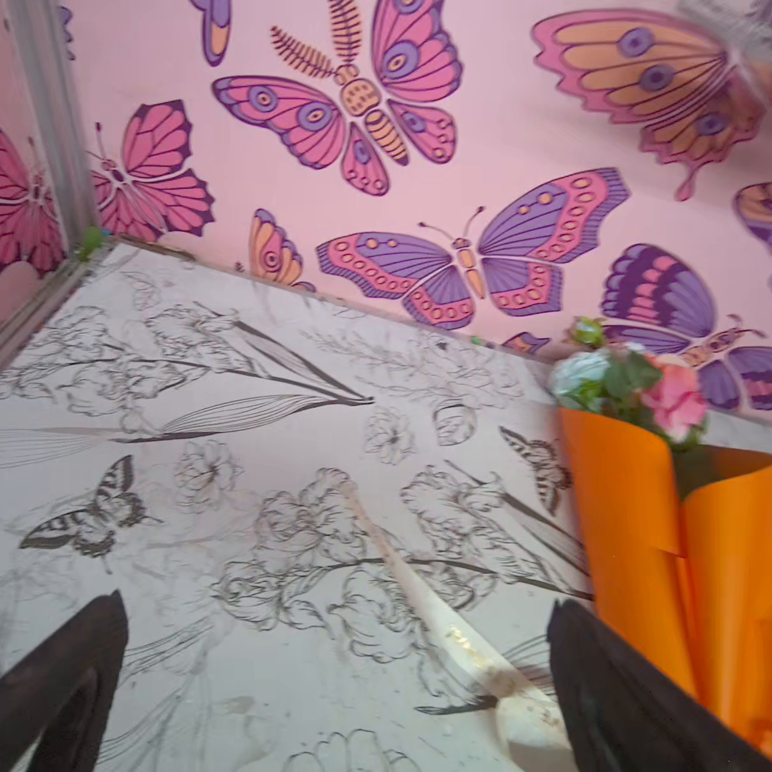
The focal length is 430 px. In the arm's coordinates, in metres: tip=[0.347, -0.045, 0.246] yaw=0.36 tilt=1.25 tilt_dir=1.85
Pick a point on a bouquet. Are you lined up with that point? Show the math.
Bouquet: pixel (729, 567)
Where the gripper would land if lowered straight down: (246, 757)
Error right in the image ≈ 0.301 m
Error up in the image ≈ 0.083 m
Image right, in the arm's axes = (cos(yaw), sin(yaw)) = (cos(0.36), sin(0.36)) = (0.936, 0.352)
Image up, in the arm's axes = (-sin(yaw), cos(yaw)) = (-0.352, 0.936)
Move = error right × image right + error up × image up = 0.301 × (0.936, 0.352) + 0.083 × (-0.352, 0.936) = (0.253, 0.184) m
New position = tip + move = (0.347, -0.045) + (0.253, 0.184) = (0.600, 0.139) m
Length of the move = √(0.253² + 0.184²) = 0.313 m
Lined up (within 0.02 m)? 0.313 ≥ 0.02, so no
